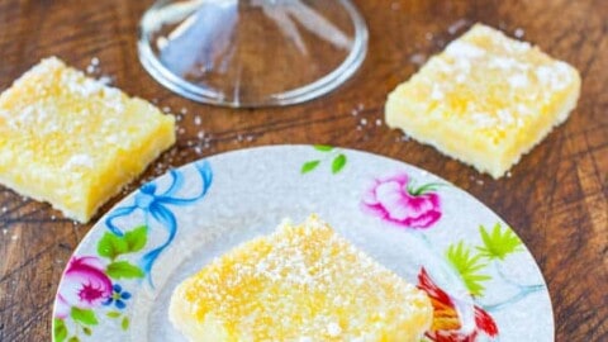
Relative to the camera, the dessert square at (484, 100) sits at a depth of 59.8 centimetres.
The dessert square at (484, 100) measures 5.1 centimetres across.
